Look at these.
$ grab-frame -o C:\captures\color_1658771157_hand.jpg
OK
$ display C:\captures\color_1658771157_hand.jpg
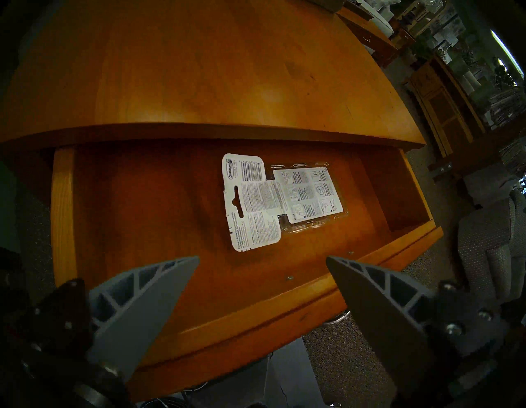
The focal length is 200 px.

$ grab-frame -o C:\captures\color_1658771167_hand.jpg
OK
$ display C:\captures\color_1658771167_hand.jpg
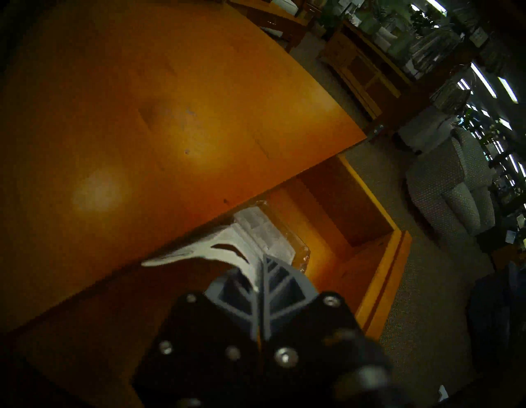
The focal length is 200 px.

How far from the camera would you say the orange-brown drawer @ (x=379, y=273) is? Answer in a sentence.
The camera is separated from the orange-brown drawer @ (x=379, y=273) by 20.0 cm.
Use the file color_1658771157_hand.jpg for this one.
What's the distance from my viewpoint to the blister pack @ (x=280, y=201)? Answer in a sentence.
The blister pack @ (x=280, y=201) appears at a camera distance of 23.0 cm.
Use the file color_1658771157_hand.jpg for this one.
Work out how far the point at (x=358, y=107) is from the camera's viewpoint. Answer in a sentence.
The depth at the point at (x=358, y=107) is 24.4 cm.
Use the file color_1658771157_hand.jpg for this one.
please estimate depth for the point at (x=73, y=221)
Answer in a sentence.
Seen from the camera, the point at (x=73, y=221) lies at a depth of 10.5 cm.
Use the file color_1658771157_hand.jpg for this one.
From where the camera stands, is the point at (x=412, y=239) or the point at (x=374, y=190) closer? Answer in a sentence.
Of the point at (x=412, y=239) and the point at (x=374, y=190), the camera is closer to the point at (x=412, y=239).
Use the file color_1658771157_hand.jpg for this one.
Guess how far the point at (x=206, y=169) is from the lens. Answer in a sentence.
The camera sees the point at (x=206, y=169) at a depth of 23.5 cm.
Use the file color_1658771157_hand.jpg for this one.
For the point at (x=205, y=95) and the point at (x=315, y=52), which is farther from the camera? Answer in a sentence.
Between the point at (x=205, y=95) and the point at (x=315, y=52), the greater distance from the camera belongs to the point at (x=315, y=52).
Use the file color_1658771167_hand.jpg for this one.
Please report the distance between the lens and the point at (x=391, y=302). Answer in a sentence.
Relative to the camera, the point at (x=391, y=302) sits at a depth of 18.3 cm.
